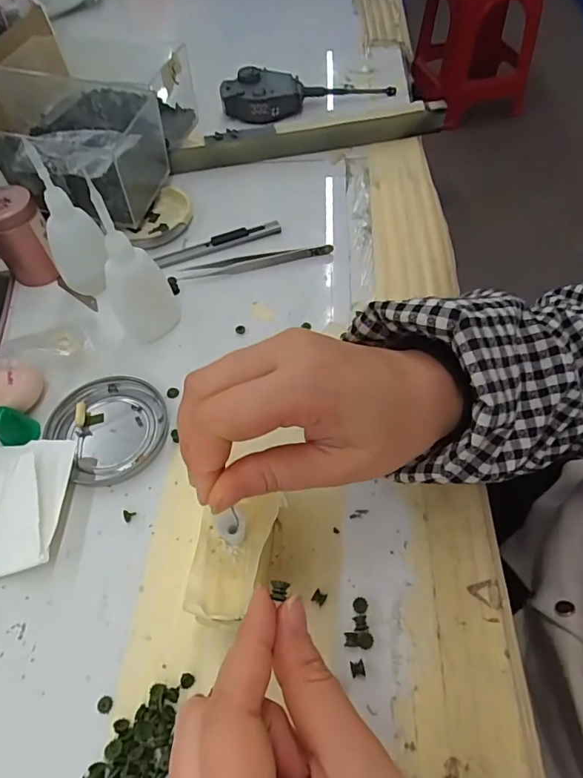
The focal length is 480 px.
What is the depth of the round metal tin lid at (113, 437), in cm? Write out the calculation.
Opposite edges: (43, 430), (169, 430)
Actual span parallel to the image plane: about 8.4 cm
Span in the image = 169 - 43 = 126 px
Depth = focal length * actual span / span in the image = 480 * 8.4 / 126 = 32.0 cm
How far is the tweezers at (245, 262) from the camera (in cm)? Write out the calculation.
Opposite edges: (176, 276), (333, 247)
Actual span parallel to the image plane: about 13.2 cm
Span in the image = sqrt((333 - 176)^2 + (276 - 247)^2) = 160 px
Depth = focal length * actual span / span in the image = 480 * 13.2 / 160 = 39.6 cm
